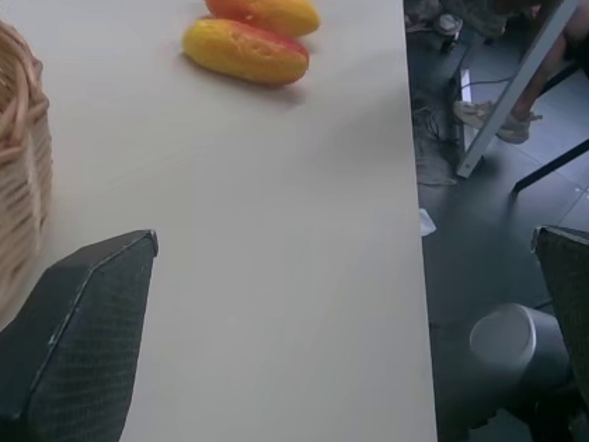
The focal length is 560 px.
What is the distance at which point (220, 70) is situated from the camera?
18.33 inches

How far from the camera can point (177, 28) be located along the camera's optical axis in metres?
0.50

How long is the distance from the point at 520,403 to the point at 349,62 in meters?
0.34

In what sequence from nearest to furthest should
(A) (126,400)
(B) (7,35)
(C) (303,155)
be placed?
(A) (126,400), (B) (7,35), (C) (303,155)

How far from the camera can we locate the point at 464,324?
493mm

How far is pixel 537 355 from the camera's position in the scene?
0.45 metres

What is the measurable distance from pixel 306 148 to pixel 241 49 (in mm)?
103

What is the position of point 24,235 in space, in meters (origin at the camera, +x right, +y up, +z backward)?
(-0.116, -0.006, -0.236)

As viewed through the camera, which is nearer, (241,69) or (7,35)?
(7,35)

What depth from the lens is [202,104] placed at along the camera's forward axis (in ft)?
1.41

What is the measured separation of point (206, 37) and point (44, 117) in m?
0.24

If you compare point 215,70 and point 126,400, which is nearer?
point 126,400

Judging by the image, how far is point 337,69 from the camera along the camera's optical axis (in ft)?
1.71

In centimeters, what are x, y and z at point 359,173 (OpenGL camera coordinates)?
(4.9, 3.6, -42.2)

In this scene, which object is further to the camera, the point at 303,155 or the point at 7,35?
the point at 303,155

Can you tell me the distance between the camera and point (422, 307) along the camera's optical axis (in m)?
0.35

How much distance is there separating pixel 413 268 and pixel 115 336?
0.31 meters

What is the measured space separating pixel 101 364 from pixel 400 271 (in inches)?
12.16

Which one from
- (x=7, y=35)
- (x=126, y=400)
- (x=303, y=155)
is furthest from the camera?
(x=303, y=155)

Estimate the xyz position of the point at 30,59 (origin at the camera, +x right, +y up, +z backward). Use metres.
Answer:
(-0.119, 0.073, -0.243)

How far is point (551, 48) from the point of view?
1.30 meters

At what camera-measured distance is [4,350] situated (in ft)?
0.20

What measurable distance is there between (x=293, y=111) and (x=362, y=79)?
0.333 feet
